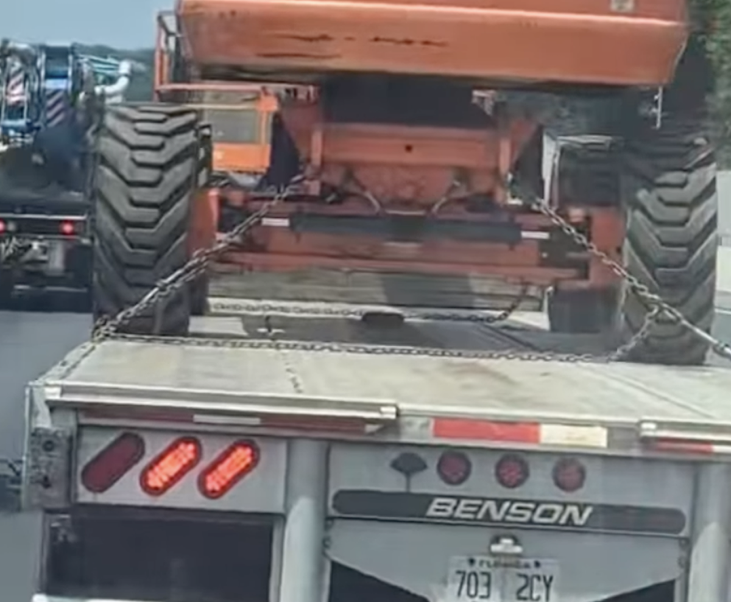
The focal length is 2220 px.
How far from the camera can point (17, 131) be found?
24234mm

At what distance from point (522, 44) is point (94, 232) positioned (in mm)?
2208

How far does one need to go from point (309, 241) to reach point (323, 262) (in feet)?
0.41

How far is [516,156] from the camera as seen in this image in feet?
33.2

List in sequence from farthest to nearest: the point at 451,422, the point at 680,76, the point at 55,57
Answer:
the point at 55,57
the point at 680,76
the point at 451,422

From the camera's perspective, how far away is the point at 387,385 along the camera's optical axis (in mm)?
5824

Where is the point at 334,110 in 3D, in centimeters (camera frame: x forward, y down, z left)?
(1002, -86, 14)

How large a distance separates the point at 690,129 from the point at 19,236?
12.4 metres

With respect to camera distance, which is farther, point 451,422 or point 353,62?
point 353,62

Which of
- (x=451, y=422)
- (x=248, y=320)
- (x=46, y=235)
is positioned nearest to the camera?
(x=451, y=422)

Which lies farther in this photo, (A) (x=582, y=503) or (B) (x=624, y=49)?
(B) (x=624, y=49)

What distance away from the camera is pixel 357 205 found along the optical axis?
994cm

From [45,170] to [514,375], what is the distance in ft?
59.6

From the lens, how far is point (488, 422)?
5.14m

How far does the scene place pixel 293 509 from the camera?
5.15 metres

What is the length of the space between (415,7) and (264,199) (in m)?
1.41

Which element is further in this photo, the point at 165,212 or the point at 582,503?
the point at 165,212

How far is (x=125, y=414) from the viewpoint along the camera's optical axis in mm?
5133

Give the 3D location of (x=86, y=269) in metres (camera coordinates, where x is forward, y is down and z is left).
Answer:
(21.28, -0.30, 2.67)

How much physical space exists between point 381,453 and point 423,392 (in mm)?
501

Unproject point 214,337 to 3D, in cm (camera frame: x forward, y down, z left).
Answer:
(920, 15, 62)

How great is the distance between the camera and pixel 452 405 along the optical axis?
17.3ft

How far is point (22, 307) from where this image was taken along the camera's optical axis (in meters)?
21.8
